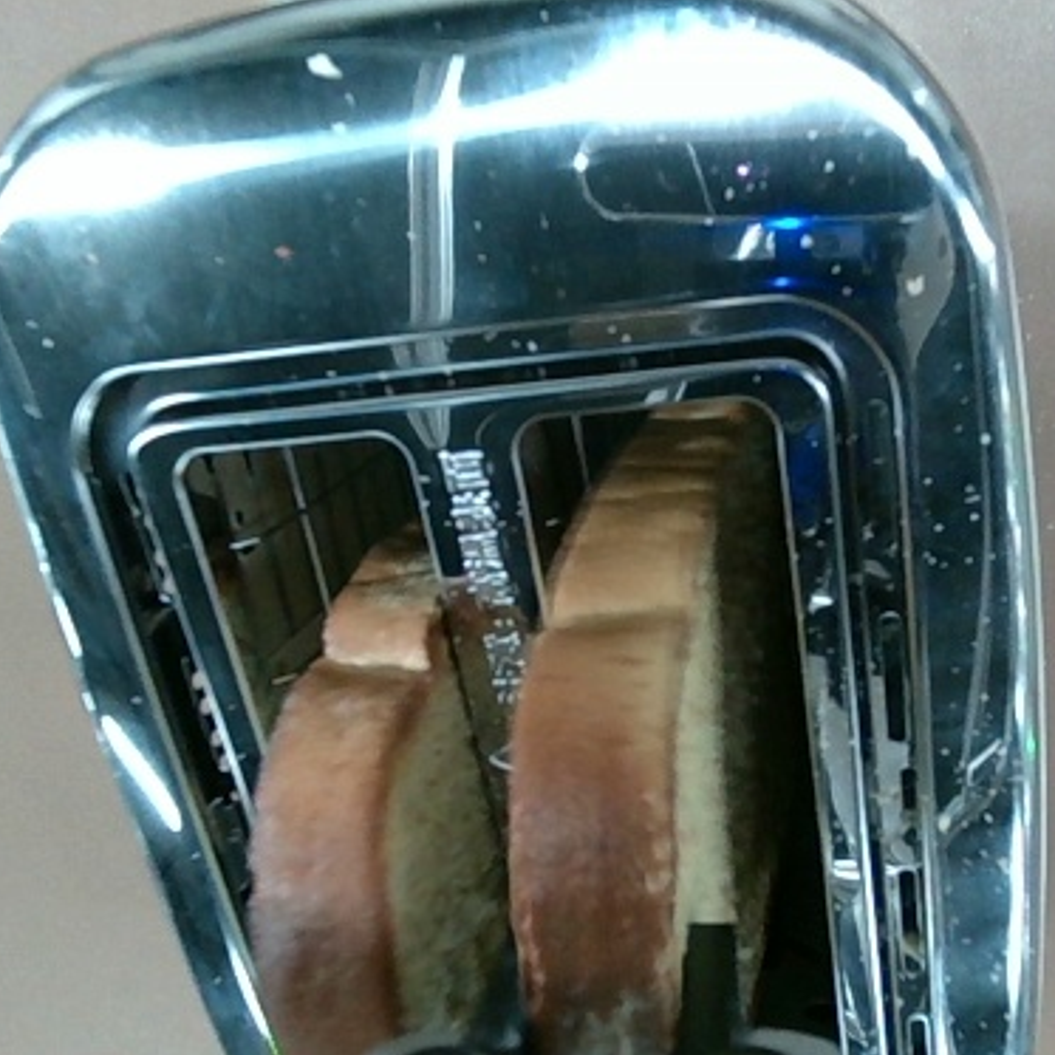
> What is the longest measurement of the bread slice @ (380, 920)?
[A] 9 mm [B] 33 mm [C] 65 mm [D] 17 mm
C
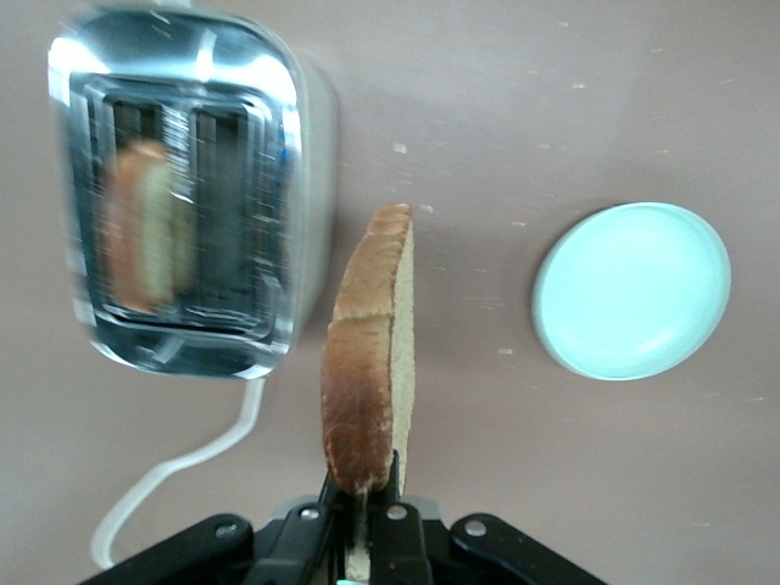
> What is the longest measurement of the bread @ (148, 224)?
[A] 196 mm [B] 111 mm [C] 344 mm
B
